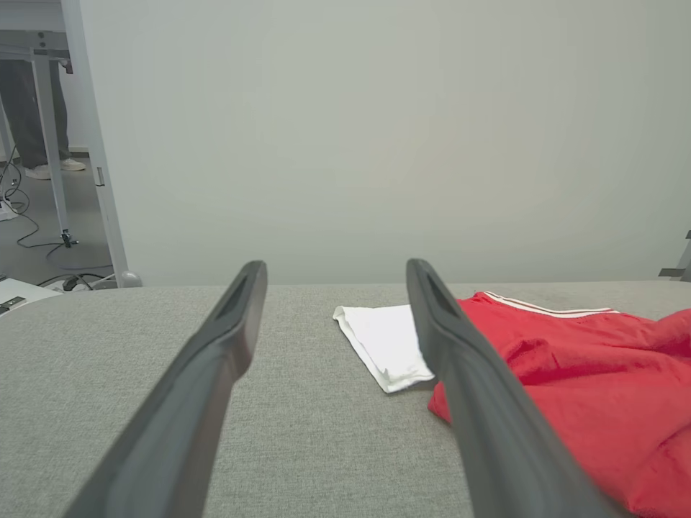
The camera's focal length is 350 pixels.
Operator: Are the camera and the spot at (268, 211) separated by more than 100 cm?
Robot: no
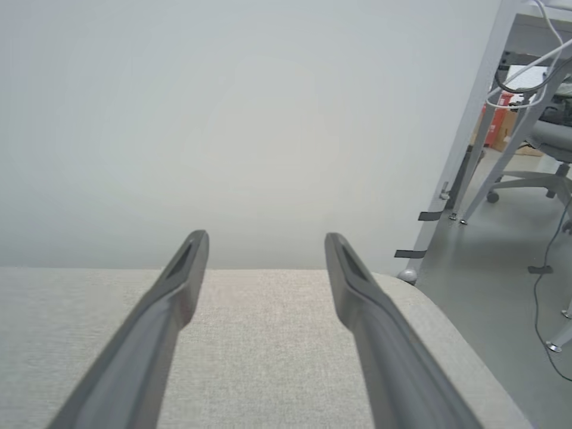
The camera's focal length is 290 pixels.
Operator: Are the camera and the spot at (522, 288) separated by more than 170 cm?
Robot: no
